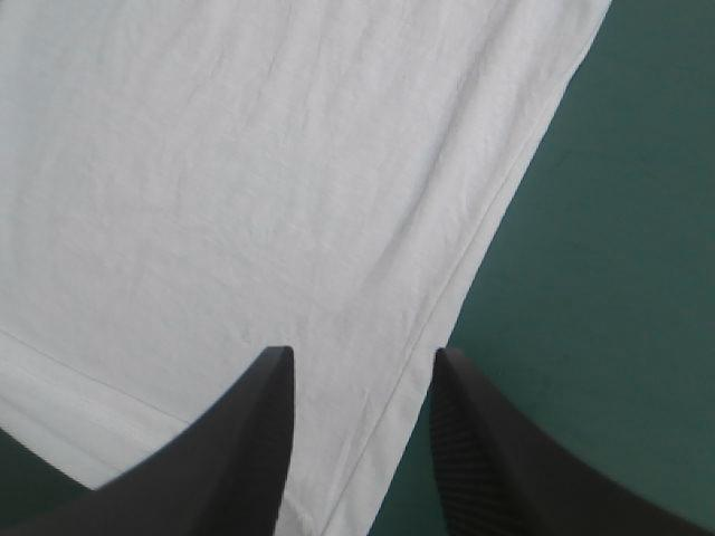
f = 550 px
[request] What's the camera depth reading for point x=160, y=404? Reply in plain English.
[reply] Around 28 centimeters.
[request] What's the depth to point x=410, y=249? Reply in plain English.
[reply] It's roughly 28 centimeters from the lens.
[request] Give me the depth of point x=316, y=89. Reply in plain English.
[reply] I'd estimate 30 centimeters.
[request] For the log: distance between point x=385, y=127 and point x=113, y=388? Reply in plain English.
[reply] Estimated: 19 centimeters.
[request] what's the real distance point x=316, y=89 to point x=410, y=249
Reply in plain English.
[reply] About 10 centimeters, straight-line.
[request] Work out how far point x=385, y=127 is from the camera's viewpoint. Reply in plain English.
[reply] Roughly 28 centimeters from the viewpoint.
